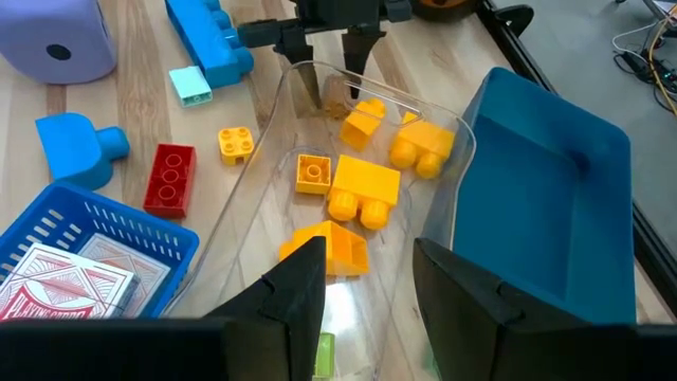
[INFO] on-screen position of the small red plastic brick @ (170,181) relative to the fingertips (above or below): above
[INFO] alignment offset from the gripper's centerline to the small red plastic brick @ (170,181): left: 0.158 meters, down: 0.039 meters
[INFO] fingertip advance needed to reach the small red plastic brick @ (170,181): 0.187 meters
